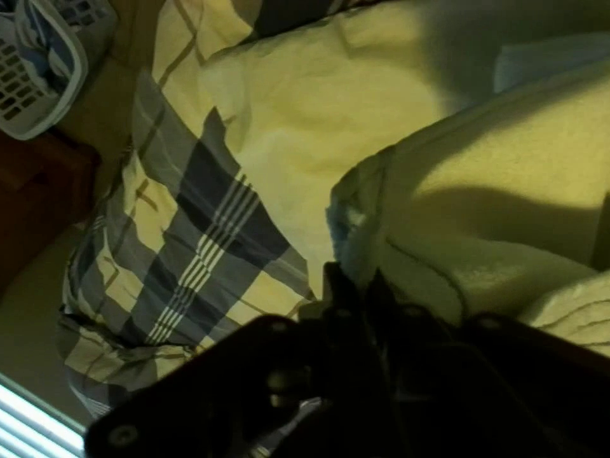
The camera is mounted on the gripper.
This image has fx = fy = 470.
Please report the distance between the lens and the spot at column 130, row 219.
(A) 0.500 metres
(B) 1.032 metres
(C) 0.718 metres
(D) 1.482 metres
(C)
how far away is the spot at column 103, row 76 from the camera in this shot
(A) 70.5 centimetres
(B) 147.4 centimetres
(B)
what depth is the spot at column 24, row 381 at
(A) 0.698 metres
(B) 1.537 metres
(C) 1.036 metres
(B)
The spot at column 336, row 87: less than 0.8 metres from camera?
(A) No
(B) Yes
(B)
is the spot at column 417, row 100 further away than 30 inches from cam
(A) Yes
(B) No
(B)
